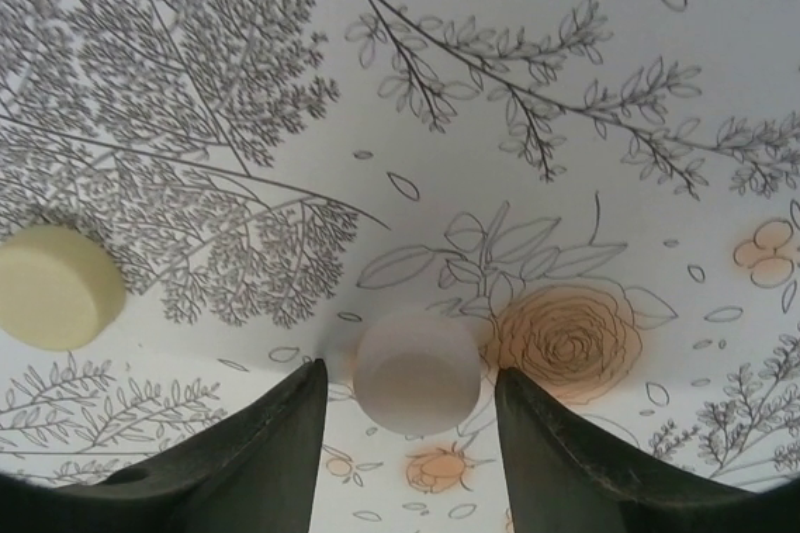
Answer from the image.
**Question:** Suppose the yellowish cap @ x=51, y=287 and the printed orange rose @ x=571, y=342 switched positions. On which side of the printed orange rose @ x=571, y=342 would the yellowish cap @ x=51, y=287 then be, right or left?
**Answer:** Right.

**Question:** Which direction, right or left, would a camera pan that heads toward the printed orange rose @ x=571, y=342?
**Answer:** Right.

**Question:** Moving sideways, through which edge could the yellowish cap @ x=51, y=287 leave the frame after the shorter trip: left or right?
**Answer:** Left.

